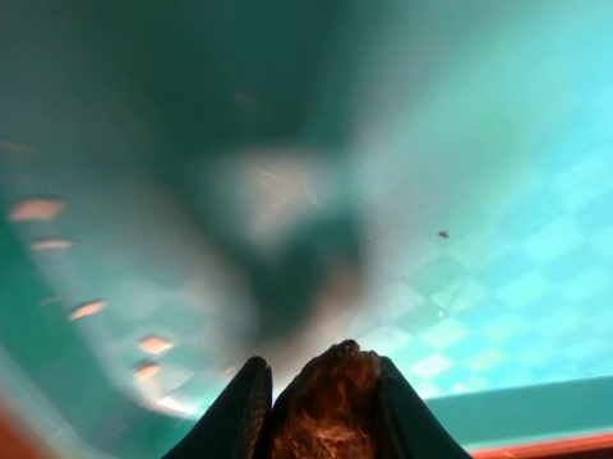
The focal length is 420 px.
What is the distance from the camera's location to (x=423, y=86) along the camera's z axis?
0.215ft

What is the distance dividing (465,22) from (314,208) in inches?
1.57

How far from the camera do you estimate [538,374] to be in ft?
0.46

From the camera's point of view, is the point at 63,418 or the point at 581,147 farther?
the point at 63,418

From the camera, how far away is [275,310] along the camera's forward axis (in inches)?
3.96

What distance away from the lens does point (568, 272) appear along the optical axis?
10.3 cm

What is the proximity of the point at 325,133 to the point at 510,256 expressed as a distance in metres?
0.06

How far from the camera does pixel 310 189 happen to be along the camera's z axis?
0.253 ft

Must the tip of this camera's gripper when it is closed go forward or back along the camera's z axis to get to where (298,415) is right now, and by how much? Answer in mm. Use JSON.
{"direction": "back", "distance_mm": 20}

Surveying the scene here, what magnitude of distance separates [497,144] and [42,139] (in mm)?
77

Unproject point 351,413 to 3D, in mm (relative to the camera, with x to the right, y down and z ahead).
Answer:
(8, 33, 74)

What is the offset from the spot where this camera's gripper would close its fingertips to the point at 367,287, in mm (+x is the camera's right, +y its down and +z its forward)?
(13, -20, 3)

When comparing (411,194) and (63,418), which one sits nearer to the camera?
(411,194)

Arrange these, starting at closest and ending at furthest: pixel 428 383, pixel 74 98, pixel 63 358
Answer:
pixel 74 98 → pixel 63 358 → pixel 428 383

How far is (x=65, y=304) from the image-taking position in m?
0.09

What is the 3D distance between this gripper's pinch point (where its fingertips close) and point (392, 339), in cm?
3.0

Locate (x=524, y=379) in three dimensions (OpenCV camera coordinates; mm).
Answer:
(77, 53, 143)

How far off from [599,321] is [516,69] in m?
0.10

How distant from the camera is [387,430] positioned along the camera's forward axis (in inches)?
2.62

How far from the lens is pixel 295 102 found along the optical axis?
2.58 inches

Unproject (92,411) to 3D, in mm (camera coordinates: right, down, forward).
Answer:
(-55, 47, 108)

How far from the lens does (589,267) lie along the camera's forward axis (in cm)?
10.2

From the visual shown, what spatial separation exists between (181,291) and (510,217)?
7.3 centimetres

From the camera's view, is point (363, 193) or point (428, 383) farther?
point (428, 383)

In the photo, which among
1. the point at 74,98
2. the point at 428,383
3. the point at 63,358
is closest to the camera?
the point at 74,98

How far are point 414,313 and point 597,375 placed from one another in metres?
0.09

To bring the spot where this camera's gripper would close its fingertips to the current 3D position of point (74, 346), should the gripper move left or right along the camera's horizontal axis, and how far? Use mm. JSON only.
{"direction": "left", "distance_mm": 55}
